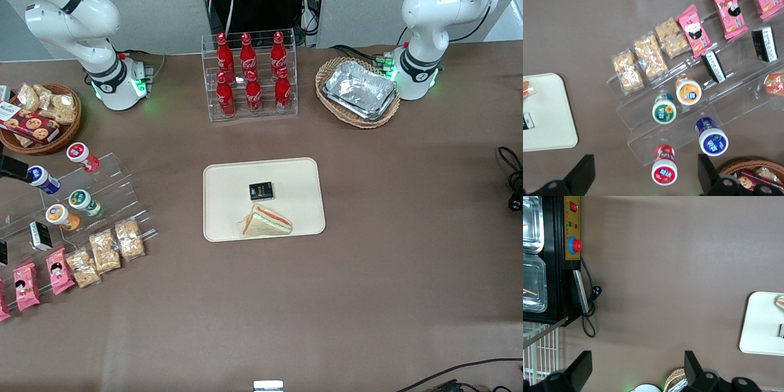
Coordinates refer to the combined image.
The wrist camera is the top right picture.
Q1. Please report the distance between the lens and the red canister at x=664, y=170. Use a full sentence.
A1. The range from the camera to the red canister at x=664, y=170 is 14.7 inches.

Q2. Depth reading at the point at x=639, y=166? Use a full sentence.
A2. The point at x=639, y=166 appears at a camera distance of 25.4 inches.

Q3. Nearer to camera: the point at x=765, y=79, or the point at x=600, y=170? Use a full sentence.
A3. Out of the point at x=765, y=79 and the point at x=600, y=170, closest to the camera is the point at x=765, y=79.

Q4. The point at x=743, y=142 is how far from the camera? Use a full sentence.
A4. In this image, the depth of the point at x=743, y=142 is roughly 23.2 inches.

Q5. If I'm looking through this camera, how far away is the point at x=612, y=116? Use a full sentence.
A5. Along the camera's viewing axis, the point at x=612, y=116 is 23.7 inches out.

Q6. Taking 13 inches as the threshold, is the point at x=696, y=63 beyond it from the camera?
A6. Yes.

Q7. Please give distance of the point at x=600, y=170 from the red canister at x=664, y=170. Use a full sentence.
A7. The point at x=600, y=170 and the red canister at x=664, y=170 are 15.2 inches apart.

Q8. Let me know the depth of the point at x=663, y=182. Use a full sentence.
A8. Relative to the camera, the point at x=663, y=182 sits at a depth of 15.1 inches.

